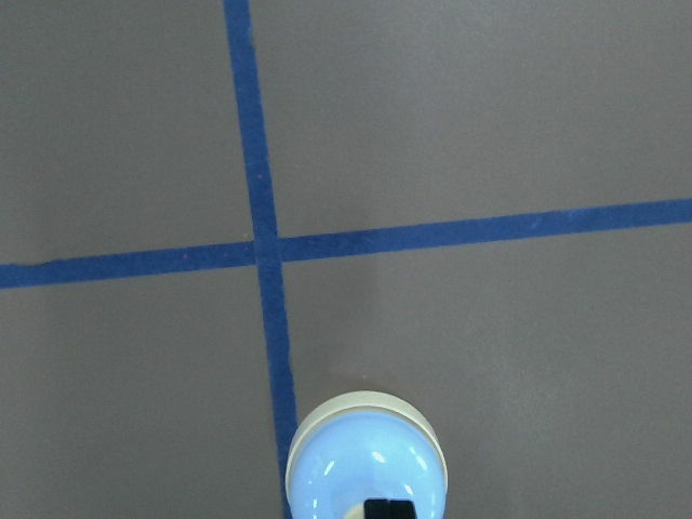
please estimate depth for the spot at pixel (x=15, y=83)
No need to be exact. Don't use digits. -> One hundred ninety-eight millimetres
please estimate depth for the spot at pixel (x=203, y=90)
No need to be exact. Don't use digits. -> One hundred ninety-nine millimetres
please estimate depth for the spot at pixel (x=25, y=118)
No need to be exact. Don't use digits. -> One hundred ninety-nine millimetres
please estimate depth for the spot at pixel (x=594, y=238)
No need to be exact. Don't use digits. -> Two hundred six millimetres
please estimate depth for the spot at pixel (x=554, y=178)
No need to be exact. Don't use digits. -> Two hundred four millimetres
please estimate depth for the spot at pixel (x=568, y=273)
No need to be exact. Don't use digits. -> Two hundred seven millimetres
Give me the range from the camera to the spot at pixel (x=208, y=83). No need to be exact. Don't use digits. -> One hundred ninety-nine millimetres
